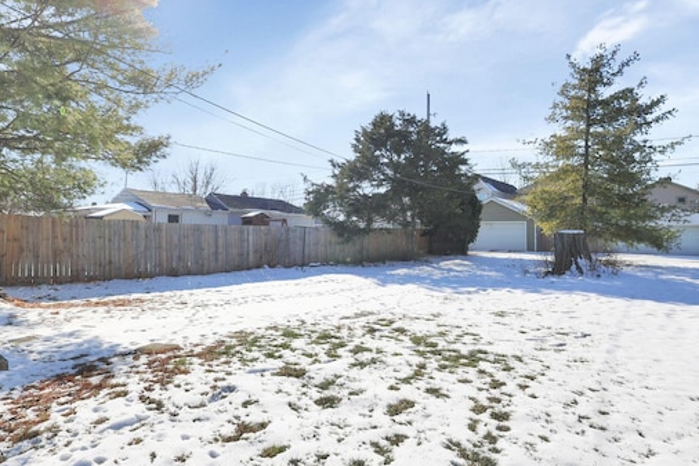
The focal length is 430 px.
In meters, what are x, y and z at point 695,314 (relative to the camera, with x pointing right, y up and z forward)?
(5.60, -1.31, 7.59)

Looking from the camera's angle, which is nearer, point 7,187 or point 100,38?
point 100,38

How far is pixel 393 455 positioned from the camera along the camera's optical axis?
9.14ft

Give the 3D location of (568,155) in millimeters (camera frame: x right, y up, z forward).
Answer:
(7869, 2832, 16234)

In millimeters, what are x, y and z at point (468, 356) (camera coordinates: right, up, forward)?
(1294, -1342, 4947)

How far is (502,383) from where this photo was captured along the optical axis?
4085mm

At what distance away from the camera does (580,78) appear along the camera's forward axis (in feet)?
52.0

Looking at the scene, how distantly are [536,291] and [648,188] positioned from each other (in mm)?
8816

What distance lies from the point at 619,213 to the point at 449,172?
654 centimetres

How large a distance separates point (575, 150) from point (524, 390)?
14.6 metres

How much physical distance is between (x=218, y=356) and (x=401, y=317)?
3.43m

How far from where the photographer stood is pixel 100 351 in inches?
184

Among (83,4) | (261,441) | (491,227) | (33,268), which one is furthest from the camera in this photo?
(491,227)

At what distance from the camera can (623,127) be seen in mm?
15415

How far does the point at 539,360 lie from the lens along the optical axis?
485 cm

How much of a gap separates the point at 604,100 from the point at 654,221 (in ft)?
15.7

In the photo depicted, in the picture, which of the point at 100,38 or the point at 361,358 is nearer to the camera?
the point at 361,358

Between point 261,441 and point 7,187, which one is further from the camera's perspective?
point 7,187

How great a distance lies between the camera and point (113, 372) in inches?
158

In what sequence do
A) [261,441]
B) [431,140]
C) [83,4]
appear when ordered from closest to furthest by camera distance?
[261,441]
[83,4]
[431,140]

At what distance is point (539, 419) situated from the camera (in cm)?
337

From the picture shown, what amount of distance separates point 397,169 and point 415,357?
14765mm

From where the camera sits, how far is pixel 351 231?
17952 mm
